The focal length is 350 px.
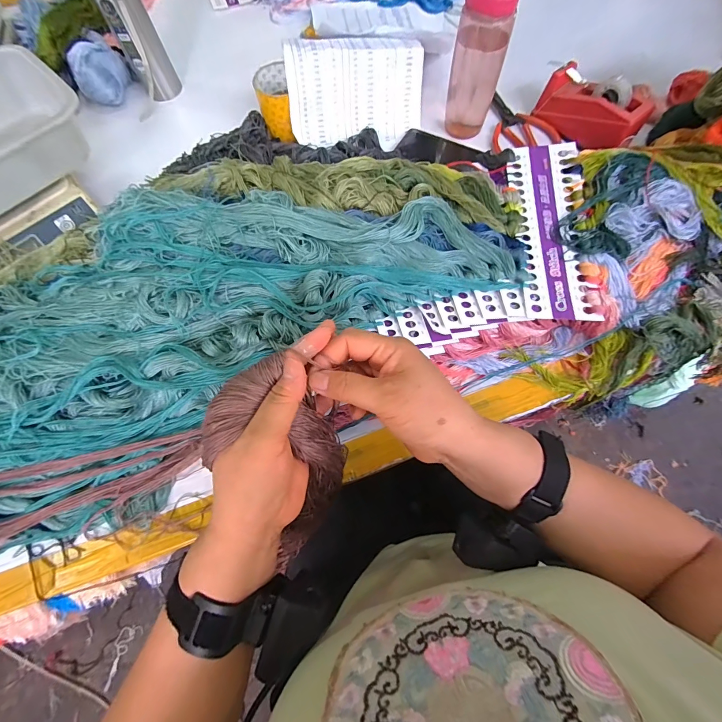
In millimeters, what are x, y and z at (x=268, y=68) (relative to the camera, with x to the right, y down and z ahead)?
(-143, -454, 546)

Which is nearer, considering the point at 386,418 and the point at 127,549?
the point at 386,418

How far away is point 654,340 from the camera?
41.4 centimetres

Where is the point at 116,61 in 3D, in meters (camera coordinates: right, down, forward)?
(-0.427, -0.525, 0.617)

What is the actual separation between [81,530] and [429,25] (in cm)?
98.7

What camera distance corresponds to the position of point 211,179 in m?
0.445

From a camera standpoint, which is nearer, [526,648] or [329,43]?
[526,648]

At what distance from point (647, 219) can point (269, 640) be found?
0.548m

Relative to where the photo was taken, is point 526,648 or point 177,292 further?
point 177,292

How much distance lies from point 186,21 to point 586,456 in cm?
142.0

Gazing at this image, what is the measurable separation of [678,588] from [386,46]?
72.1cm

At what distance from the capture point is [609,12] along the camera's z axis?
0.768 m

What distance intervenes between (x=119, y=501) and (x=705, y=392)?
1.439 m

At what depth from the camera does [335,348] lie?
269 millimetres

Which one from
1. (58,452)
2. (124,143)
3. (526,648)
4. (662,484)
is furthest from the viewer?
(662,484)

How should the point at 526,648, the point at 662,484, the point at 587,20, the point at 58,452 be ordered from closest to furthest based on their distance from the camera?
the point at 526,648, the point at 58,452, the point at 587,20, the point at 662,484

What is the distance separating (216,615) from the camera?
0.226 m

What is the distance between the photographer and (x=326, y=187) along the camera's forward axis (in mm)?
425

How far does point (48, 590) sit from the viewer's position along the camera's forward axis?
360 millimetres

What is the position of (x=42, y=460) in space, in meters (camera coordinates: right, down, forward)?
(-0.319, 0.099, 0.353)

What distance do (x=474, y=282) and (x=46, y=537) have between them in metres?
0.536

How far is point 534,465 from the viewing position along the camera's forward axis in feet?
0.839

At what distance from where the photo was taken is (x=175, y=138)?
61.9 centimetres
